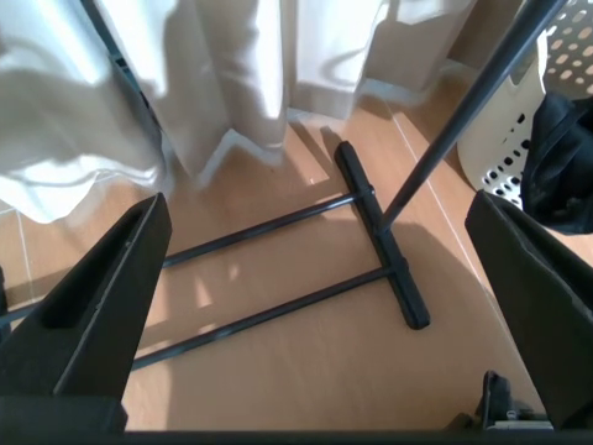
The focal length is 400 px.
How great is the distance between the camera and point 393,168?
87.3 cm

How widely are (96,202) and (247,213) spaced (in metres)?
0.317

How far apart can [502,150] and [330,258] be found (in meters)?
0.364

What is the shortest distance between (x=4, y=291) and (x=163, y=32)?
606mm

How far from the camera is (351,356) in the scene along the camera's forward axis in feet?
2.448

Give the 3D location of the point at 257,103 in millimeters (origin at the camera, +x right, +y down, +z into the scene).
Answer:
(-70, -214, 721)

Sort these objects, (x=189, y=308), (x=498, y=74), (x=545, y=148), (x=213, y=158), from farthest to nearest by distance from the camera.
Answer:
(x=213, y=158) > (x=189, y=308) > (x=545, y=148) > (x=498, y=74)

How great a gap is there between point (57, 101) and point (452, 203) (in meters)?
0.739

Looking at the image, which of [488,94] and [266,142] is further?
[266,142]

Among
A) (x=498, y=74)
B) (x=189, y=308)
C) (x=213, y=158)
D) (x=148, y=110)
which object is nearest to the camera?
(x=498, y=74)

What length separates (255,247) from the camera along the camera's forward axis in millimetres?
813

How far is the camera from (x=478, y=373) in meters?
0.739

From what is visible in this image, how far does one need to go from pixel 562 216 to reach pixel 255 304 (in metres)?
0.523

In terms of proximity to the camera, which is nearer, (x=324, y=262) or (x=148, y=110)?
(x=148, y=110)

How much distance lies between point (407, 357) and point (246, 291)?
32.5cm

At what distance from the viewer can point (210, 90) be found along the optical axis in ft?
2.277

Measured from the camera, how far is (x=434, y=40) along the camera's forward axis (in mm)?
764

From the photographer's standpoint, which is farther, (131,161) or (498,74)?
(131,161)

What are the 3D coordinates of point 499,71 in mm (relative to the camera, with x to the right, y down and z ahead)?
(174, -130, 345)

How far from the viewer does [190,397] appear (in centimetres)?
71.9

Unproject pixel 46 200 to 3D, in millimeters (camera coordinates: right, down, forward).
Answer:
(-468, -41, 747)

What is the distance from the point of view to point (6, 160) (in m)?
0.624

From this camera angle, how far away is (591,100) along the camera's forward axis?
532 millimetres
